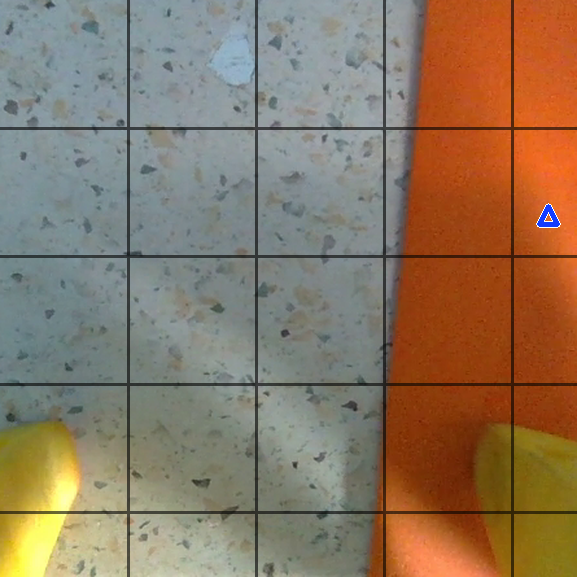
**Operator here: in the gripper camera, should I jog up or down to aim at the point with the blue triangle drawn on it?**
Up.

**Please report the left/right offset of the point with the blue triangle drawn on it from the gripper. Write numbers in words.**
Right five centimetres.

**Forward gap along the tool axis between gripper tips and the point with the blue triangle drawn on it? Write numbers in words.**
Two centimetres.

